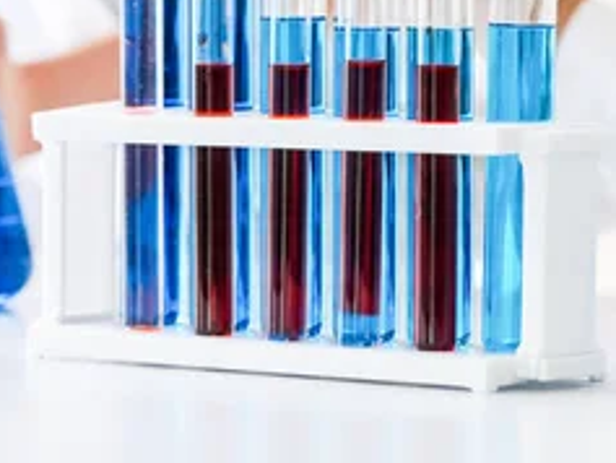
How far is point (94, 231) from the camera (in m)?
1.637
